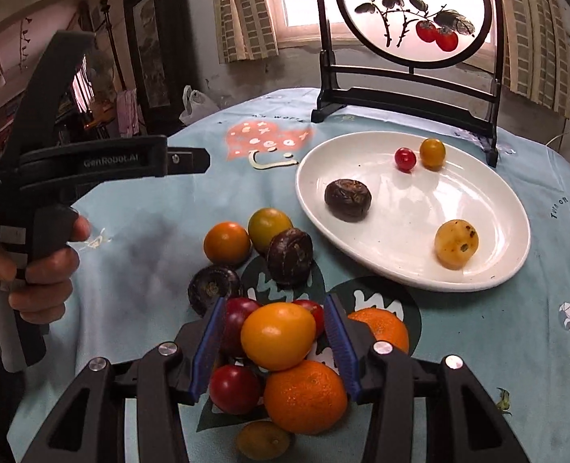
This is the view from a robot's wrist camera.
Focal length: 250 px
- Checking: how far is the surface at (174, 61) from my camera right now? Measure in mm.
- 1163 mm or so.
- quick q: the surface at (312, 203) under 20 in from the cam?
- Yep.
